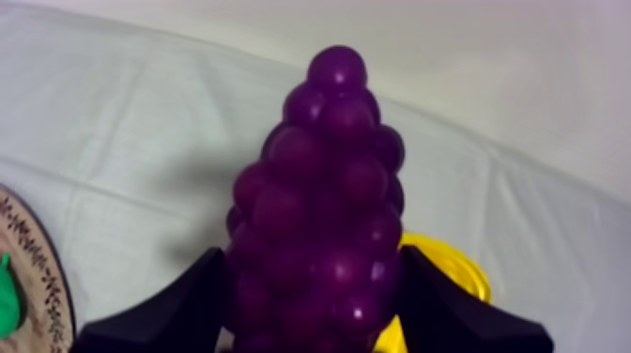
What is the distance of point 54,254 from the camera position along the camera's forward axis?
0.29m

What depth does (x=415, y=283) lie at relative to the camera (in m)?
0.10

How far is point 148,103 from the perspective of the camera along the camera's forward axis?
0.35 meters

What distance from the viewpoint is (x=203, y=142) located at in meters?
0.36

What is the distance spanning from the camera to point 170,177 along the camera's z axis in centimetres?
34.1

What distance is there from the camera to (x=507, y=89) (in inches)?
14.59

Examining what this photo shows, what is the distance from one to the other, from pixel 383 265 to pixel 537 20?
302 millimetres

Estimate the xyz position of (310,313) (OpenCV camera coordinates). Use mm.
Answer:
(-4, 38, 98)

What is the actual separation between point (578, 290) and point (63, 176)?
687 mm

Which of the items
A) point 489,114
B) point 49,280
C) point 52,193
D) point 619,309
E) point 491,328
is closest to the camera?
point 491,328

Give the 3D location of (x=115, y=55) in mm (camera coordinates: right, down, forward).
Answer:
(-242, -141, 354)

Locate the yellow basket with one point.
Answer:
[443,269]

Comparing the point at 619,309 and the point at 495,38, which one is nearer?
the point at 495,38

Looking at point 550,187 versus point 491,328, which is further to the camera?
point 550,187

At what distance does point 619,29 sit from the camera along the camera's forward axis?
246 mm

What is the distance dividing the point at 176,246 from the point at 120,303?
0.08 meters

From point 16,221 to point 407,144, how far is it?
1.464ft

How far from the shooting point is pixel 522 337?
0.06 metres
